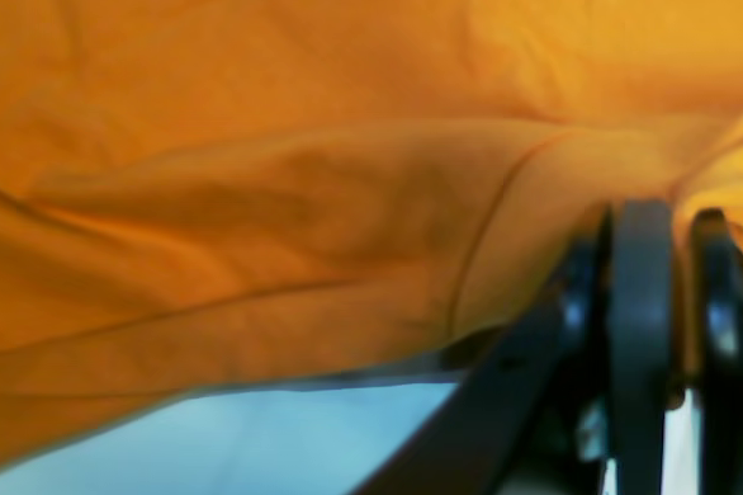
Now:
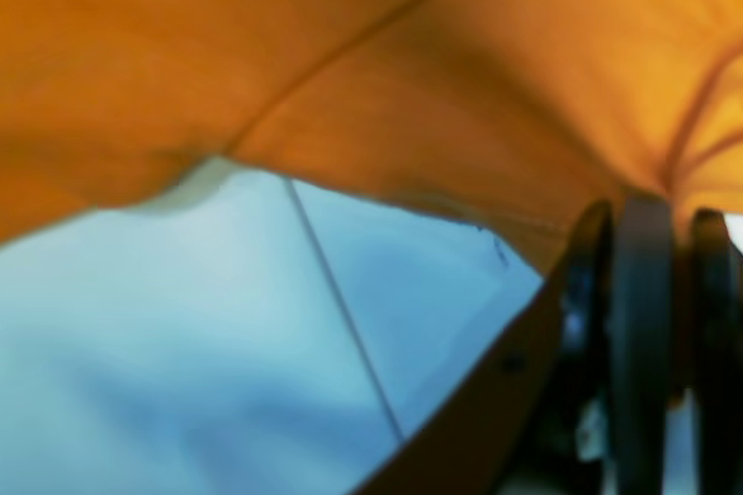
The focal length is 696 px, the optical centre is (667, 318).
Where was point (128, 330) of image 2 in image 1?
out of view
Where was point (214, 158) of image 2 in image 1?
hidden
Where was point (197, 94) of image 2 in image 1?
hidden
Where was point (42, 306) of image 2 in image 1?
out of view
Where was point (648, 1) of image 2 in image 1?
hidden
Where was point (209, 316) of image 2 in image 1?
out of view
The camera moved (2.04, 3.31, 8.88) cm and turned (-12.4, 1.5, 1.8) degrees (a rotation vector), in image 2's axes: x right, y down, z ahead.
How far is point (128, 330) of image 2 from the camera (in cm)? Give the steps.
In image 1: out of view, so can't triangulate
Depth by eye: about 14.8 cm
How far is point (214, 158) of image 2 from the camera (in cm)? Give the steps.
In image 1: hidden, so can't triangulate
Depth by eye: about 12.9 cm
